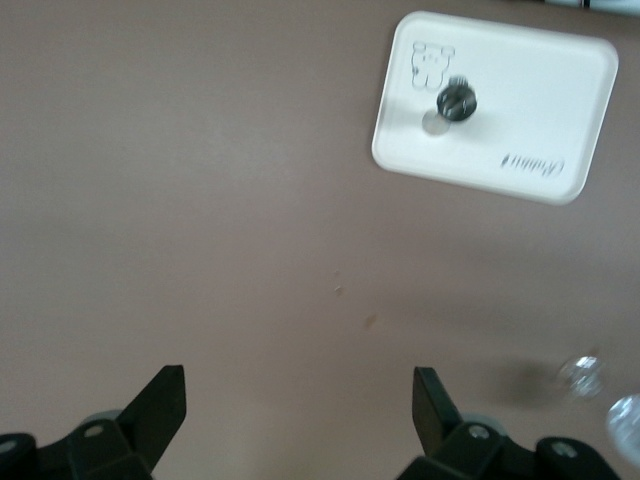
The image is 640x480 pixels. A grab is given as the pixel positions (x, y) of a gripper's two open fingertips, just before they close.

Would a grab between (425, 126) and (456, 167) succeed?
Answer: No

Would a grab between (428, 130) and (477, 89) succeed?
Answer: Yes

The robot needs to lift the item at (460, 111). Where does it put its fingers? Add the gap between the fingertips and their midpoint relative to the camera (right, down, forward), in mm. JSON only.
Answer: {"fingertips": [[433, 88], [468, 128]], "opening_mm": 66, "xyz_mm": [159, -169, 481]}

